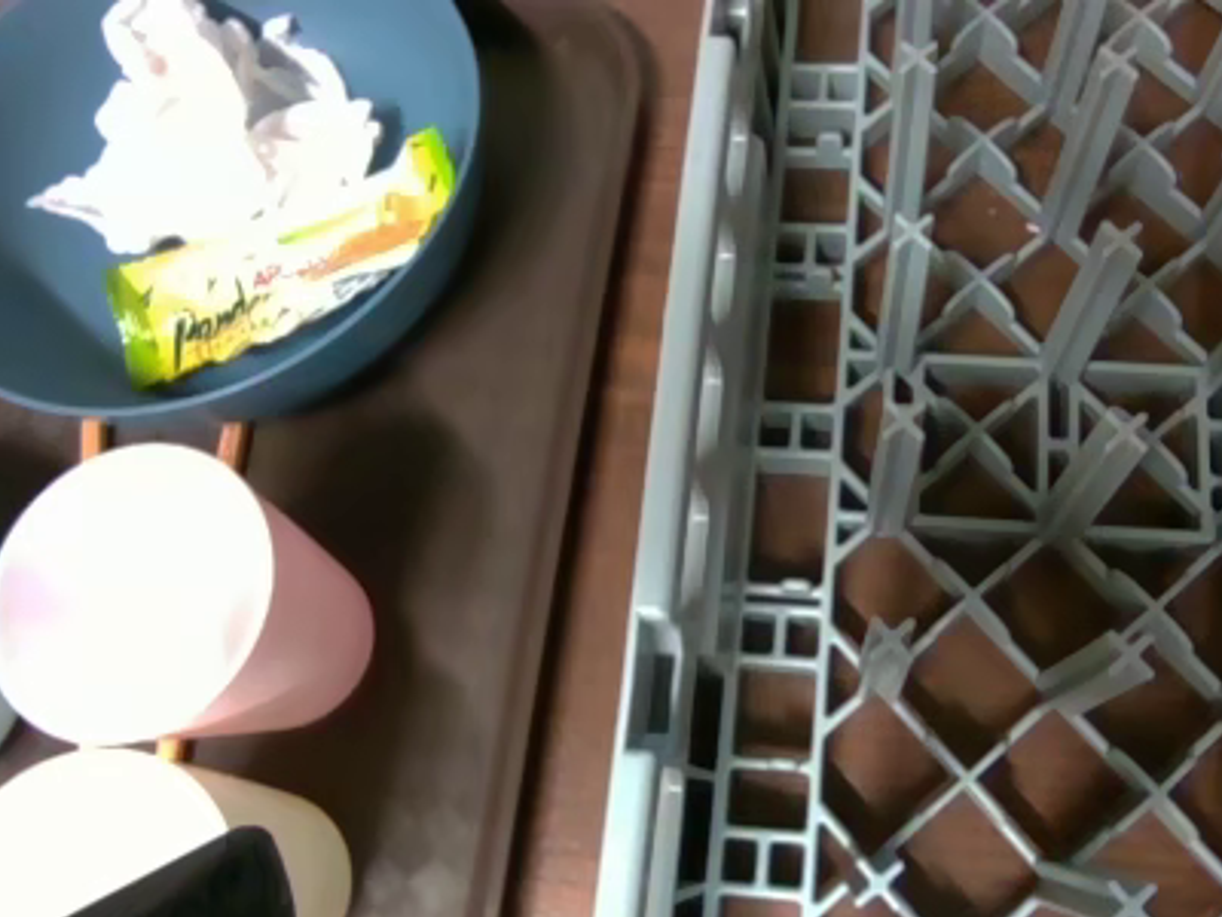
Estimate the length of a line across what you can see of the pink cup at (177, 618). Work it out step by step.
True size: about 7.6 cm
Edge pixels: (161, 443), (188, 735)
Size in the image = sqrt((188 - 161)^2 + (735 - 443)^2) = 293 px
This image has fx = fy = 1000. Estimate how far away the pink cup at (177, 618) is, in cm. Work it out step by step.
Depth = focal length * true size / size in the image = 1000 * 7.6 / 293 = 25.9 cm
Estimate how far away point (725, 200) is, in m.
0.260
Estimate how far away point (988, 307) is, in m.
0.325
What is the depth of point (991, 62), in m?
0.356
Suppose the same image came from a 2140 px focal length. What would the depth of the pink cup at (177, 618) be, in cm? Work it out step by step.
Depth = focal length * true size / size in the image = 2140 * 7.6 / 293 = 55.5 cm
